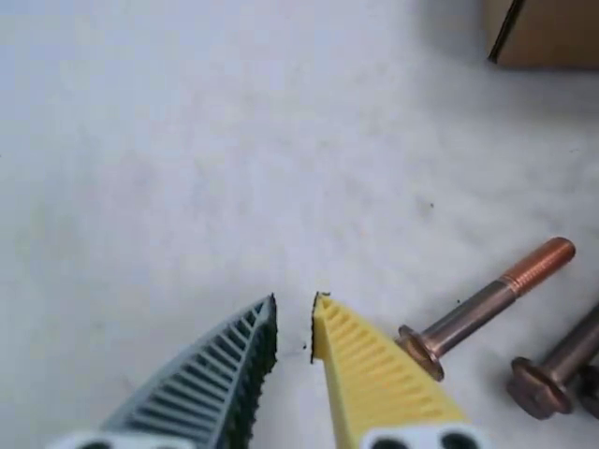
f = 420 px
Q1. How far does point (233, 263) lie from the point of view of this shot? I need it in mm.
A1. Roughly 175 mm from the viewpoint.

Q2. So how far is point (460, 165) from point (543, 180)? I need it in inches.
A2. It's about 1.3 in.

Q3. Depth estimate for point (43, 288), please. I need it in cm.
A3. It's roughly 18.0 cm from the lens.

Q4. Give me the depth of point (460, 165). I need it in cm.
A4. Point (460, 165) sits about 17.7 cm away.

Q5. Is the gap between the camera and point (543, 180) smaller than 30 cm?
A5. Yes

